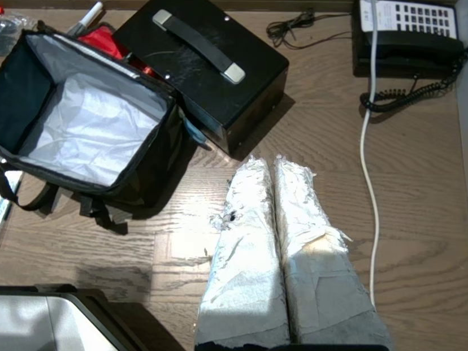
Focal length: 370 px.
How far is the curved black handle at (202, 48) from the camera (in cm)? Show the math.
True span ≈ 19.0 cm
Edge pixels: (156, 12), (242, 79)
Apparent span = √((242 - 156)² + (79 - 12)²) = 109 px
Depth = focal length × true span / apparent span = 370 × 19.0 / 109 = 64.5 cm
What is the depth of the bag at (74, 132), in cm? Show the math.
True span ≈ 32.5 cm
Edge pixels: (34, 210), (113, 58)
Apparent span = √((113 - 34)² + (210 - 58)²) = 171 px
Depth = focal length × true span / apparent span = 370 × 32.5 / 171 = 70.3 cm
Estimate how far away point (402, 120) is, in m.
0.750
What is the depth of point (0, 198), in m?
0.710
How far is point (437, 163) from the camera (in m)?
0.731
